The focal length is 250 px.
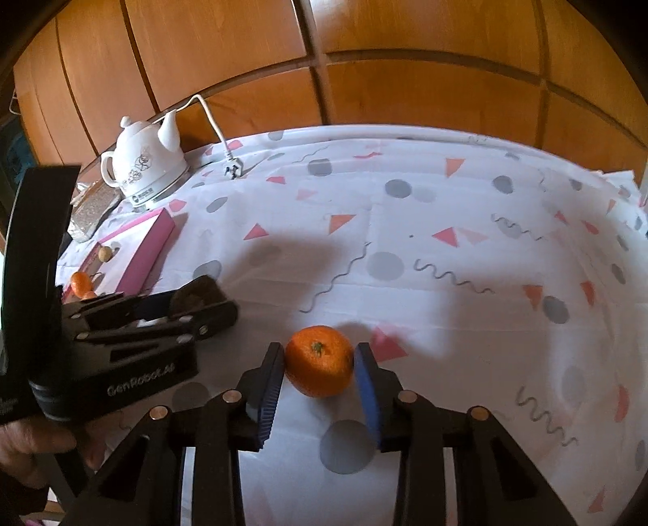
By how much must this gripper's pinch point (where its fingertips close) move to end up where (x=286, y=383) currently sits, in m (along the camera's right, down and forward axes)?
(-0.020, 0.024, 0.012)

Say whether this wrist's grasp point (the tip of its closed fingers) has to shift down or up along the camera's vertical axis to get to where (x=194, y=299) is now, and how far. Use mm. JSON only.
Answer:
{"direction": "up", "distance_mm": 24}

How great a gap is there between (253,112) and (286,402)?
0.464 m

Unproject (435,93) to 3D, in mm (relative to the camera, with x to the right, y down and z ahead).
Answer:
(181, -293, 272)

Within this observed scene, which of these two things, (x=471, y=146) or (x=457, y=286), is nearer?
(x=457, y=286)

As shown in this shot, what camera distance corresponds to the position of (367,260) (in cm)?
19.8

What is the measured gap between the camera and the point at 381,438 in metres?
0.063

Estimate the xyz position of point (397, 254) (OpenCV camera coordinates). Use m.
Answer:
(0.065, -0.023, 0.198)

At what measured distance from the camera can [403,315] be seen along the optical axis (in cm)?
16.0

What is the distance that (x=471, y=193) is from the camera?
23.3 centimetres

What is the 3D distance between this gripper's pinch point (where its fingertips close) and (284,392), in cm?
3.7

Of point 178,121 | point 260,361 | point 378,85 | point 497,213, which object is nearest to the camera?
point 260,361

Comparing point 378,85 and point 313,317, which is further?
point 378,85

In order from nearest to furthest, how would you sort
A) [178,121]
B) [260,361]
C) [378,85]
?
[260,361]
[378,85]
[178,121]

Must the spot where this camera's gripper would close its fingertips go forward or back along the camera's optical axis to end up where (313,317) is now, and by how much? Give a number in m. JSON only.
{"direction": "forward", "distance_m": 0.042}

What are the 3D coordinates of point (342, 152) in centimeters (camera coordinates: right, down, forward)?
(3.5, -19.1, 33.0)

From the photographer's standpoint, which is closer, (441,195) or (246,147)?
(441,195)

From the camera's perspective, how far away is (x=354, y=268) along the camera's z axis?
195mm

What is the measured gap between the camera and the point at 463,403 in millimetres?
114

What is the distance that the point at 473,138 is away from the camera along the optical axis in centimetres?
29.4

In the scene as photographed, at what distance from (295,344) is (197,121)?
1.711 ft

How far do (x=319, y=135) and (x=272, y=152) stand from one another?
0.089m

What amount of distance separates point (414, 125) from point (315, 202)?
0.796ft

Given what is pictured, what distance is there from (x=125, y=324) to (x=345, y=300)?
0.537 feet

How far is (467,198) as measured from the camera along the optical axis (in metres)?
0.230

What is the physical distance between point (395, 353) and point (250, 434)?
0.105 meters

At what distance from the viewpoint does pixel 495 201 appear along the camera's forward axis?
219 mm
